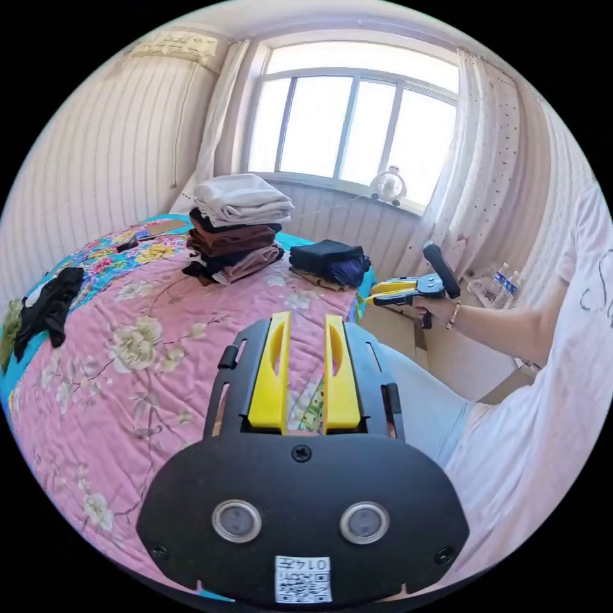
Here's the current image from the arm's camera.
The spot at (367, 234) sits 156 cm from the camera.
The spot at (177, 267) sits 68 cm from the camera.
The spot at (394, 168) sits 117 cm from the camera.
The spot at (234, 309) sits 54 cm from the camera.
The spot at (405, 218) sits 135 cm from the camera.
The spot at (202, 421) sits 28 cm from the camera.
